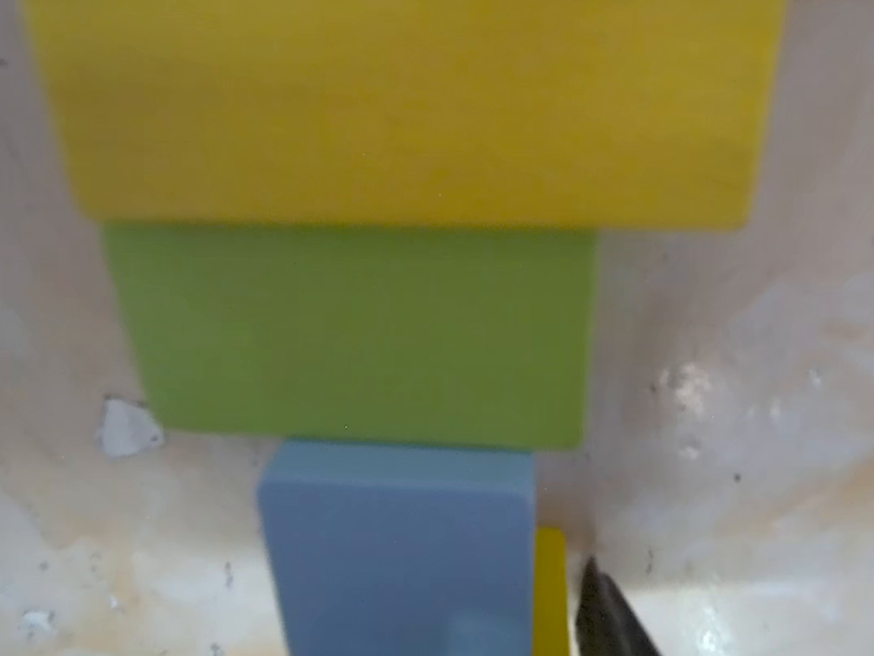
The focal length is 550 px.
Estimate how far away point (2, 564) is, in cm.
11.0
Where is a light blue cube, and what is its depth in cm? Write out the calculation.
Pixel: (396, 528)
Opposite edges: (270, 563), (533, 576)
Apparent span = sqrt((533 - 270)^2 + (576 - 563)^2) = 263 px
Actual span: about 3.1 cm
Depth = focal length * actual span / apparent span = 550 * 3.1 / 263 = 6.5 cm
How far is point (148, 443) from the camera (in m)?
0.097
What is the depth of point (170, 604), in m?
0.110
